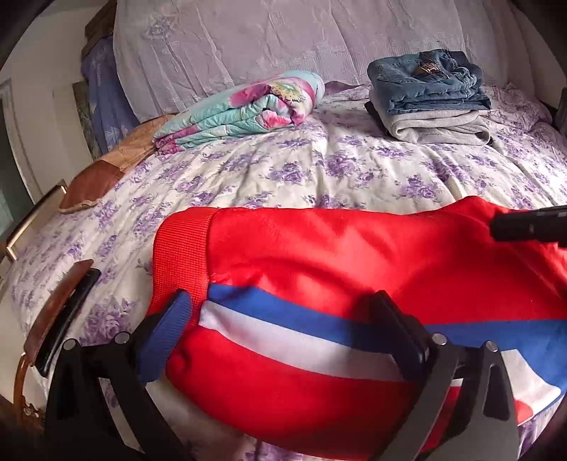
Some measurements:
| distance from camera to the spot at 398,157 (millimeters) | 253 |
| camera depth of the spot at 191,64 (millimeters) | 636 |
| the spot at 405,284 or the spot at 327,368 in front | spot at 327,368 |
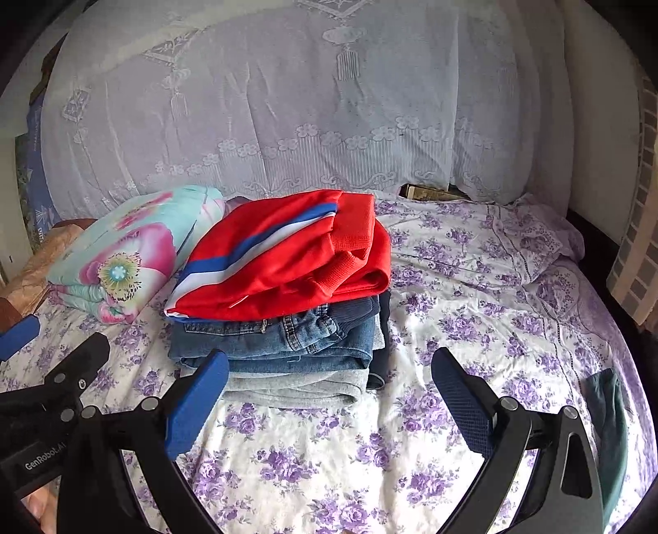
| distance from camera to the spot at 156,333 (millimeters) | 343 |
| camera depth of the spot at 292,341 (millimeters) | 210 |
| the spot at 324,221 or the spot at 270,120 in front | spot at 324,221 |
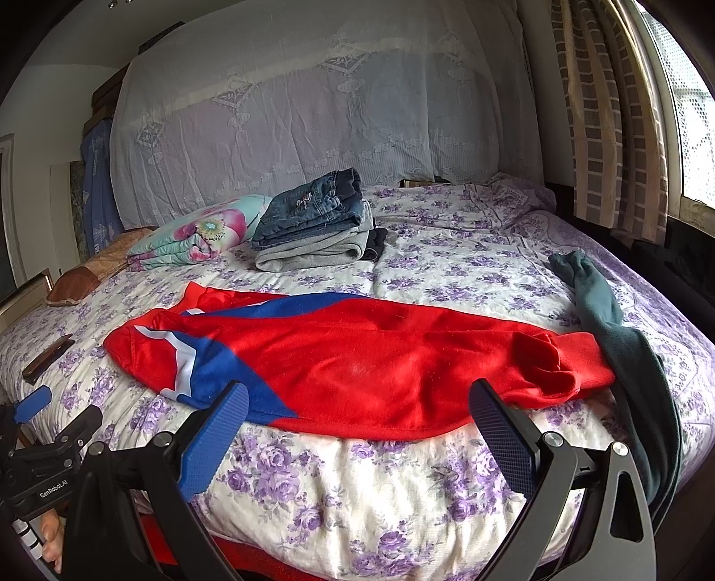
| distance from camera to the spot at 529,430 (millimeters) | 69 |
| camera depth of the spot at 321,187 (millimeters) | 552 |
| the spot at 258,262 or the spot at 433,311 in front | spot at 433,311 |
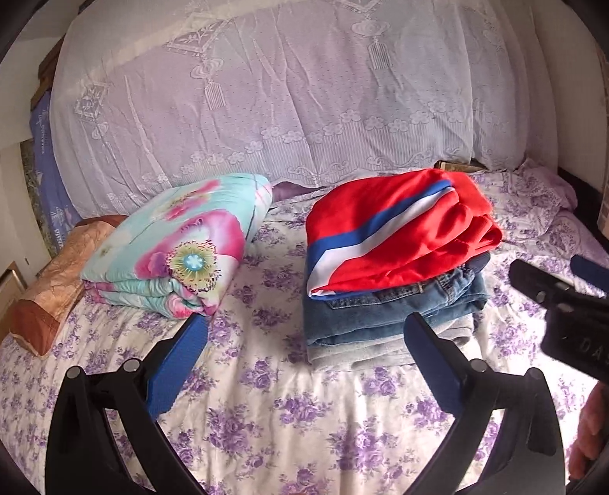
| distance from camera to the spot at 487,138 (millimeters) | 465 |
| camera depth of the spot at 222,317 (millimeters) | 359 |
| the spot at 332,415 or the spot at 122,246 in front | spot at 332,415 |
